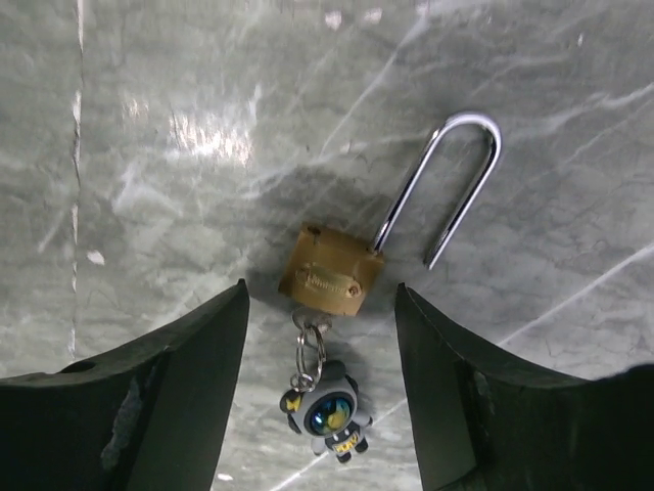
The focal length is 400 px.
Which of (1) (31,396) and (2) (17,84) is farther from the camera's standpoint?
(2) (17,84)

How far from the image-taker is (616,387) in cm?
3.5

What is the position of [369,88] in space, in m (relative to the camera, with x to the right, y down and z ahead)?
(0.010, -0.045, 0.116)

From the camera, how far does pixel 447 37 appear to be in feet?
0.356

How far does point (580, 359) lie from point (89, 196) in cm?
19.7

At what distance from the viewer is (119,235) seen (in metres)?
0.148

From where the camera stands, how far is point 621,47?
107 millimetres

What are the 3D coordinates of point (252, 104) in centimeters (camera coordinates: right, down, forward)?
(-2.5, -4.2, 12.1)

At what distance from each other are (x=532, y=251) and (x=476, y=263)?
0.063ft

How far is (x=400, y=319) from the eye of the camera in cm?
13.1

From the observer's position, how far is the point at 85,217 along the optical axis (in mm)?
145

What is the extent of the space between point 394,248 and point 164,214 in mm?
82

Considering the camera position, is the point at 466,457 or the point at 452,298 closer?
the point at 466,457

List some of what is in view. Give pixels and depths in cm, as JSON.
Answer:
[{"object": "table", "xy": [153, 153], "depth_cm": 13.1}, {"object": "long-shackle padlock", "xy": [329, 271], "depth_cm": 13.4}]

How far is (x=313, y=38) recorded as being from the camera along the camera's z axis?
11.1 cm

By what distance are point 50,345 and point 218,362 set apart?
119 mm

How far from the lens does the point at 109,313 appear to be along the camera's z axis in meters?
0.167

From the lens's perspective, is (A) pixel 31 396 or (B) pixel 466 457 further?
(B) pixel 466 457
